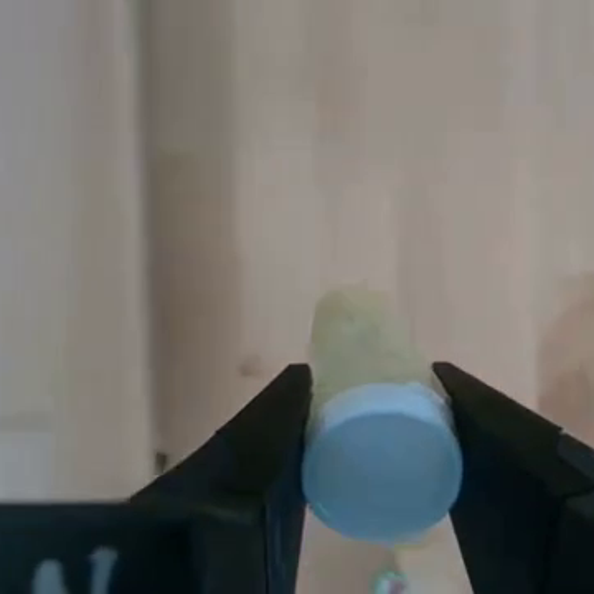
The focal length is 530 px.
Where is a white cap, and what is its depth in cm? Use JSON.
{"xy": [383, 452], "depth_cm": 8.1}
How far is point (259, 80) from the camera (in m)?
0.30
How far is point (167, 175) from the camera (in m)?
0.30
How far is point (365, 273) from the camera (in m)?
0.32
